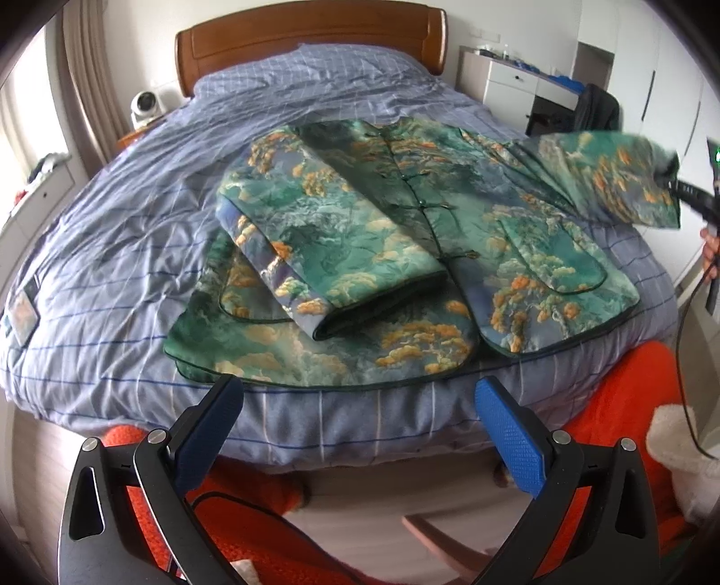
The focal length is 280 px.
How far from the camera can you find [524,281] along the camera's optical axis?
0.866 feet

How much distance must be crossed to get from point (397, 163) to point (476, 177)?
0.14 metres

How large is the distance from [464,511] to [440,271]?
0.68 meters

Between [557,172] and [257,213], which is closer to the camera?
[257,213]

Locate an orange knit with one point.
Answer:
[630, 405]

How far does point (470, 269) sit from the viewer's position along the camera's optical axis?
27.6cm

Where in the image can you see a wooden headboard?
(311,36)

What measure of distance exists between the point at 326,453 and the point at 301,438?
27mm

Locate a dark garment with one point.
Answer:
(593,112)

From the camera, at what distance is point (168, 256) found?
0.32m

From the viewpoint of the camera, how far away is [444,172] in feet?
1.34

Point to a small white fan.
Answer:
(145,107)

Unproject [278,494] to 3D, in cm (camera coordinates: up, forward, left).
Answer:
(-31.1, 34.6, 12.6)

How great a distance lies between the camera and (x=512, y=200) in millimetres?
374

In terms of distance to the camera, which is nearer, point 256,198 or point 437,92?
point 256,198

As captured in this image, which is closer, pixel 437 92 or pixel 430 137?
pixel 430 137

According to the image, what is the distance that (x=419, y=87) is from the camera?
1.01m

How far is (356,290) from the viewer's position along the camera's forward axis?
218 mm

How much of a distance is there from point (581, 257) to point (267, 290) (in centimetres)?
40.2

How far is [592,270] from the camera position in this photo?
0.889 feet

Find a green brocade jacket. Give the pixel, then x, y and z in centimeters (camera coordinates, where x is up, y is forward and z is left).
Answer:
(405, 234), at (6.6, 27.8, -4.9)

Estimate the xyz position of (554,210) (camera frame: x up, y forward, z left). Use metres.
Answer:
(0.150, 0.371, -0.337)

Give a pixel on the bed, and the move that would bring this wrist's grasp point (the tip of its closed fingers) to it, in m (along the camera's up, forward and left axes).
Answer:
(134, 234), offset (0.142, 0.216, 0.375)
